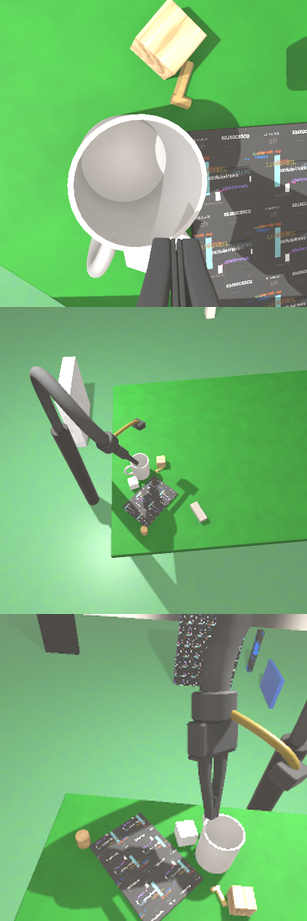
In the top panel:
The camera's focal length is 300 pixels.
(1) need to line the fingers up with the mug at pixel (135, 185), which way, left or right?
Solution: left
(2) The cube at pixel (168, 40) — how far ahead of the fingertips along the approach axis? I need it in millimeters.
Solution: 129
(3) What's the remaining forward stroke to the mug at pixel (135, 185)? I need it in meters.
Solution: 0.108
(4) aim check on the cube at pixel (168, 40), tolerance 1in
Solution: No.
